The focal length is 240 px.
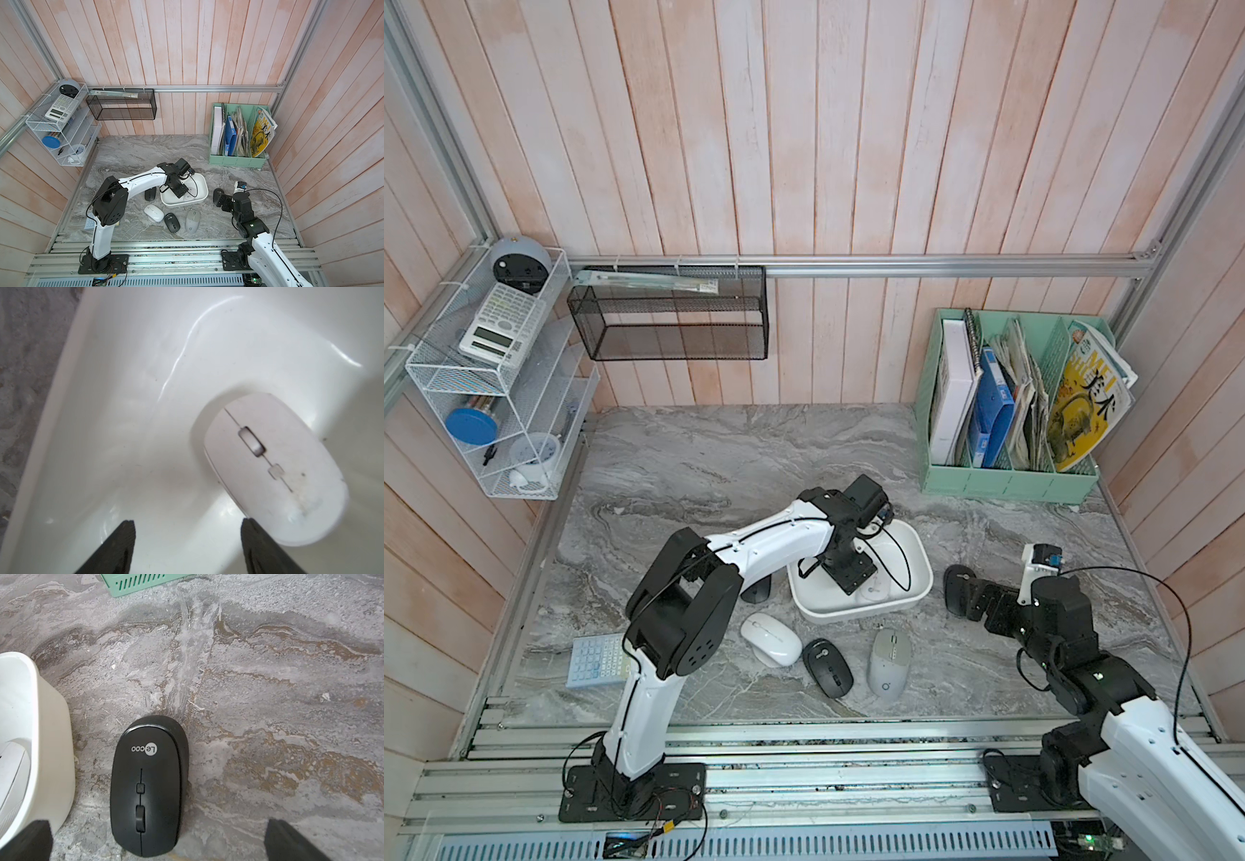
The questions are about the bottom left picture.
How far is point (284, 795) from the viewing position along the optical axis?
7.25 inches

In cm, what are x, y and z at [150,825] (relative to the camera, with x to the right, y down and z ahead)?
(-3.1, 7.1, 17.1)

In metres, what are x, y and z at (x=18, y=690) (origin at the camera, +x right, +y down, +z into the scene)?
(-0.188, -0.027, 0.230)

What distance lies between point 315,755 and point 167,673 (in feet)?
0.46

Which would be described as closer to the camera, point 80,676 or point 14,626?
point 80,676

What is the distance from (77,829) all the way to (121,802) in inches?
2.38

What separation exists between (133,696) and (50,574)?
28.0 cm

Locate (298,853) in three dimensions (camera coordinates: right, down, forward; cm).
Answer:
(3.5, 4.3, 9.0)

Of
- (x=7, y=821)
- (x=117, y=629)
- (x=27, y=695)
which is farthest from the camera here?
(x=117, y=629)

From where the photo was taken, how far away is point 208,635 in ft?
0.79

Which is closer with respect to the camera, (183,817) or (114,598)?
(183,817)

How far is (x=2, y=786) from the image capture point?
195mm

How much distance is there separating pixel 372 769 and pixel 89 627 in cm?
30.4

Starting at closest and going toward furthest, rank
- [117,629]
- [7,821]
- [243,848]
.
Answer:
[243,848] → [7,821] → [117,629]

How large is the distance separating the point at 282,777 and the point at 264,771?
0.01 metres

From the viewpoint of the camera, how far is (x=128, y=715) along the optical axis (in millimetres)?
228

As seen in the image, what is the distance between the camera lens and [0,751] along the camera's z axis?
21.4 cm

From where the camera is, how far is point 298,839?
0.09m

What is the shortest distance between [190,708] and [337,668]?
4.82 inches

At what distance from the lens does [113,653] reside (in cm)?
25.8

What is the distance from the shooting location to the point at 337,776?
7.20 inches

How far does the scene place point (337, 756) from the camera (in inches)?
7.35
